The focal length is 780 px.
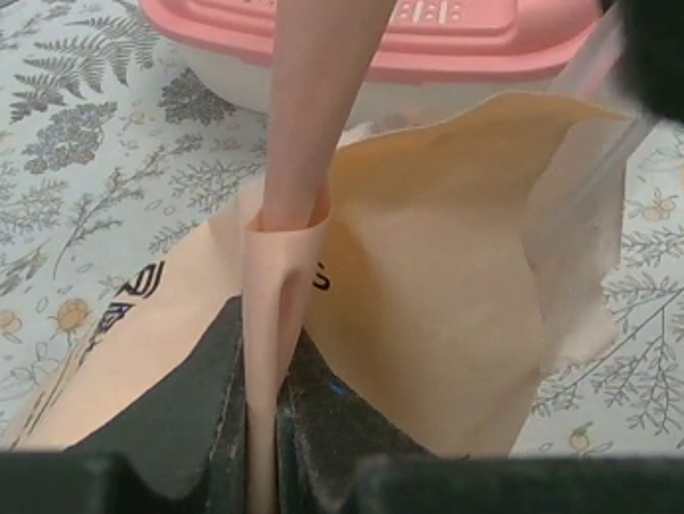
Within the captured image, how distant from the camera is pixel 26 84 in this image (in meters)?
0.53

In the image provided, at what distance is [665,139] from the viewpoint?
457 millimetres

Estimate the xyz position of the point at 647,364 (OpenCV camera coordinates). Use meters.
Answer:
(0.139, 0.049, 0.370)

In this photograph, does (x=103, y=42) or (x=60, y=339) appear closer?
(x=60, y=339)

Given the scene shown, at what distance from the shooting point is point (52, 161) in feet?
1.58

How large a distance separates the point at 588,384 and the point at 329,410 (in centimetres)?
29.8

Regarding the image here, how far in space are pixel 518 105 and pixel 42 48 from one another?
519 millimetres

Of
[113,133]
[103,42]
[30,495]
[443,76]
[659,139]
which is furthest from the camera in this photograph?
[103,42]

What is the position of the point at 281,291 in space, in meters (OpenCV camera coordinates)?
(-0.008, 0.004, 0.099)

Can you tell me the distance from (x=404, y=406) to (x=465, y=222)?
0.03m

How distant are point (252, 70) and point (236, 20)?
0.03m

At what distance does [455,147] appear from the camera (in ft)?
0.41

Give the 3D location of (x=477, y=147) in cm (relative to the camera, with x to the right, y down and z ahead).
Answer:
(2.1, -1.7, 12.4)

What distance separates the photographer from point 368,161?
121mm

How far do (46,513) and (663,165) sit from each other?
0.46m

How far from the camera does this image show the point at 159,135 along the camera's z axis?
488 mm

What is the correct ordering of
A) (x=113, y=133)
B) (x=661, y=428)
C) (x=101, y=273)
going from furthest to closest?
1. (x=113, y=133)
2. (x=101, y=273)
3. (x=661, y=428)

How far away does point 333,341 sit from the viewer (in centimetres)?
12.7

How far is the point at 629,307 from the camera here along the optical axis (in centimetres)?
38.8

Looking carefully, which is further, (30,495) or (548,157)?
(548,157)

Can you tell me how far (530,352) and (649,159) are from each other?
1.103 ft

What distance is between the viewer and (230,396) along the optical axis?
3.89 inches

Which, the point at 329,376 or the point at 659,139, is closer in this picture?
the point at 329,376
